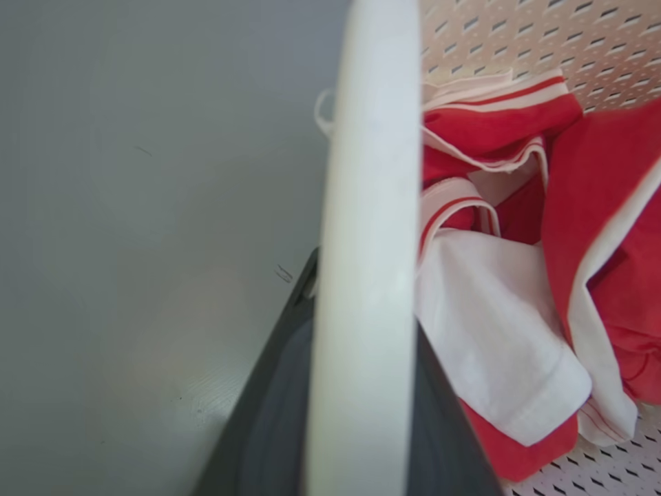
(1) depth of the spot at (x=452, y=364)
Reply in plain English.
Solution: The spot at (x=452, y=364) is at a depth of 13.7 cm.
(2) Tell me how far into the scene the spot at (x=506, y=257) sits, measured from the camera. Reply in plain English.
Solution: The spot at (x=506, y=257) has a depth from the camera of 14.3 cm.
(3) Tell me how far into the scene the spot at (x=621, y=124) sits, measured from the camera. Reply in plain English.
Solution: The camera sees the spot at (x=621, y=124) at a depth of 13.0 cm.
